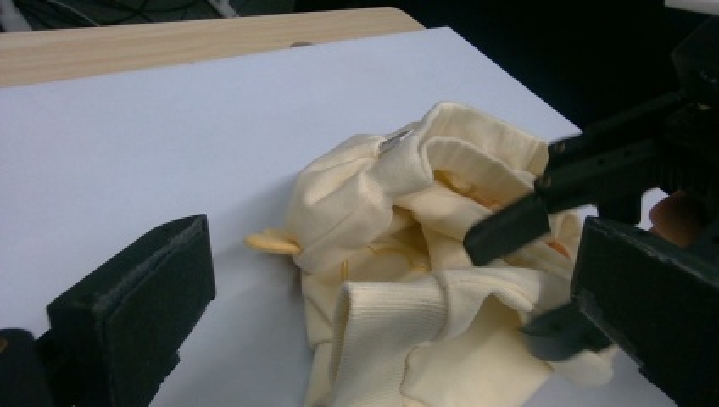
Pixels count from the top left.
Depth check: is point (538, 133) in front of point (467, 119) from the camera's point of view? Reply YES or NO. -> NO.
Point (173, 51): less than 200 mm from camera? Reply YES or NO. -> NO.
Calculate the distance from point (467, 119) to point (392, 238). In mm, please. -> 88
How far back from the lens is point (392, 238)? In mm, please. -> 241
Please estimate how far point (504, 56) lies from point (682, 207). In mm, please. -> 614
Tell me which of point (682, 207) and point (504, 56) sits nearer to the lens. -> point (682, 207)
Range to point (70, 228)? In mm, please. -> 200
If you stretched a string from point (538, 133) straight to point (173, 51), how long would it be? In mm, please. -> 405
